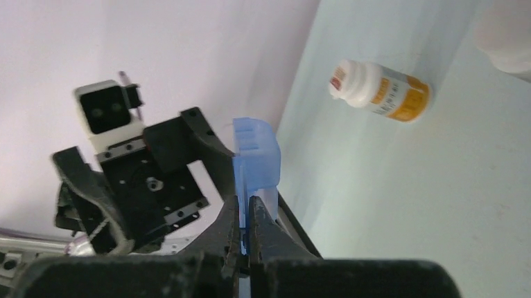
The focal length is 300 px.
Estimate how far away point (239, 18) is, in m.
0.686
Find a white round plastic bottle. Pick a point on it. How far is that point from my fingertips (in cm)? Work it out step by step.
Where the fingertips would meet: at (246, 201), depth ≈ 14.9 cm
White round plastic bottle: at (376, 89), depth ≈ 30.3 cm
Forward = object depth − fingertip depth = 30.3 − 14.9 = 15.4 cm
Right of the fingertips ≈ 13.2 cm
Down from the fingertips ≈ -9.7 cm
Straight-line distance = √(forward² + right² + down²) = √(15.4² + 13.2² + (-9.7)²) = 22.5 cm
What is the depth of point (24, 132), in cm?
69.0
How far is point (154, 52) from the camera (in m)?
0.681
